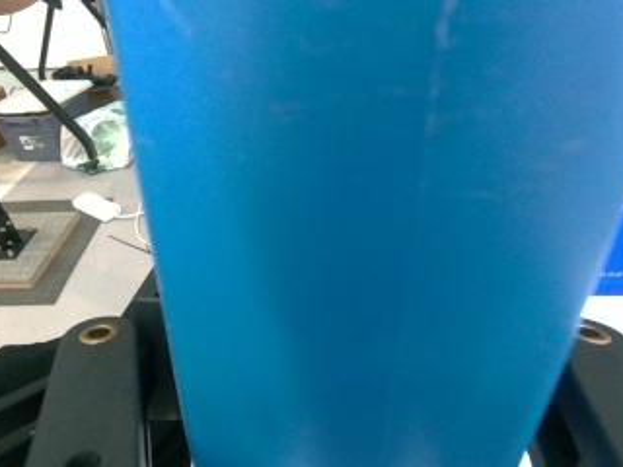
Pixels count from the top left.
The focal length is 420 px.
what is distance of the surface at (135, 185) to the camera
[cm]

Roughly 202.3 centimeters.

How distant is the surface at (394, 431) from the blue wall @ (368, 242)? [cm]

Roughly 3.3 centimeters.

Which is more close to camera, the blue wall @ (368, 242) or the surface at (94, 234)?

The blue wall @ (368, 242).

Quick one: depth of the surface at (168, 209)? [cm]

Roughly 4.9 centimeters.

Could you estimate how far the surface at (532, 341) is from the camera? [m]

Roughly 0.059 meters.

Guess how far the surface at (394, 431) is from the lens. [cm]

Roughly 6.5 centimeters.

